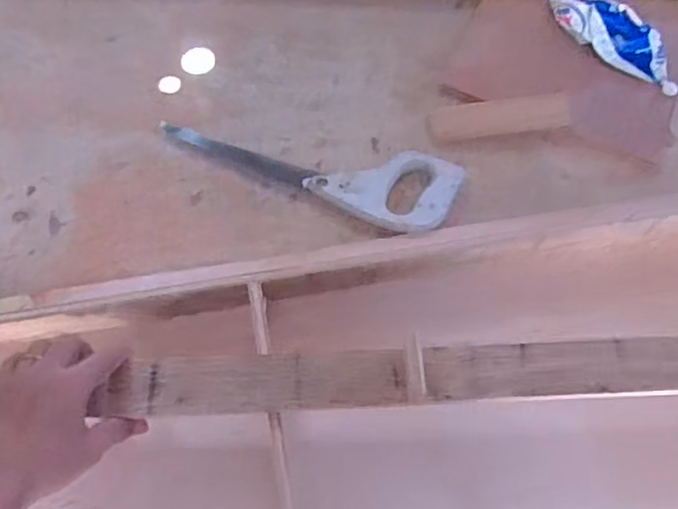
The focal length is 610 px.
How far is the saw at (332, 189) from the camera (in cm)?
71.9
